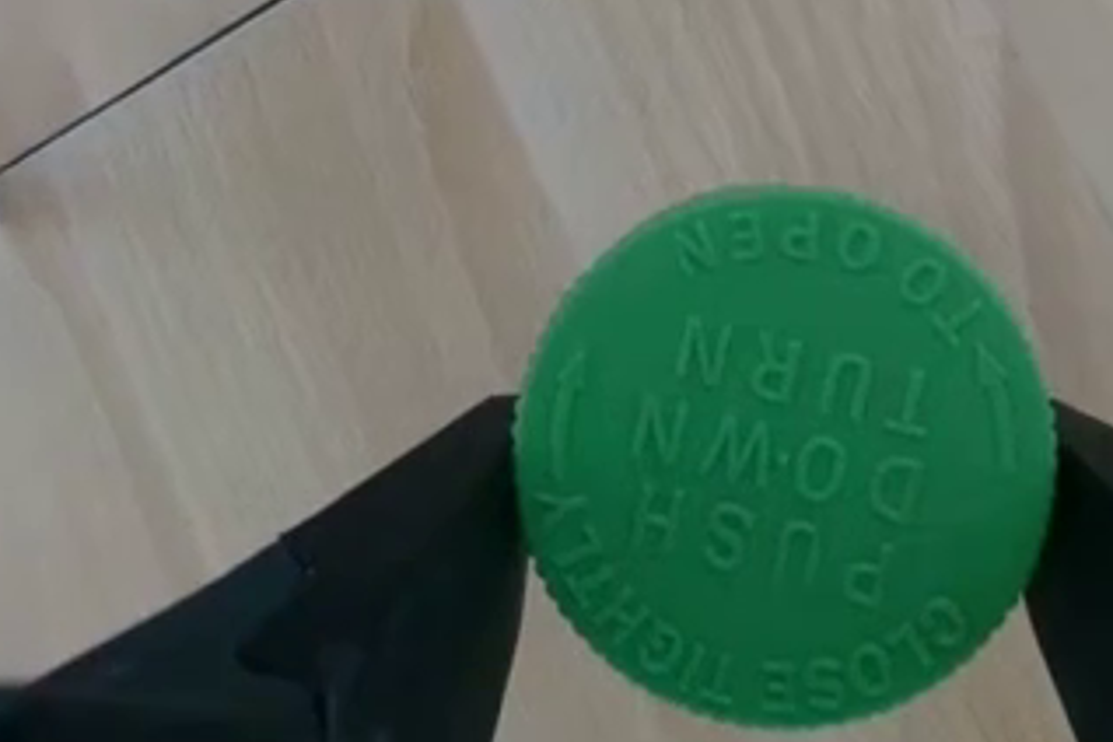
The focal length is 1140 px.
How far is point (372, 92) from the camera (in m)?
0.221
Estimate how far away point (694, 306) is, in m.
0.090
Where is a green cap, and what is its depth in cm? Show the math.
Pixel: (789, 435)
Edges: (785, 190), (785, 726)
Apparent span = 726 − 190 = 536 px
Physical span ≈ 4.2 cm
Distance = focal length × physical span / apparent span = 1140 × 4.2 / 536 = 8.9 cm
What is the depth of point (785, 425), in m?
0.088
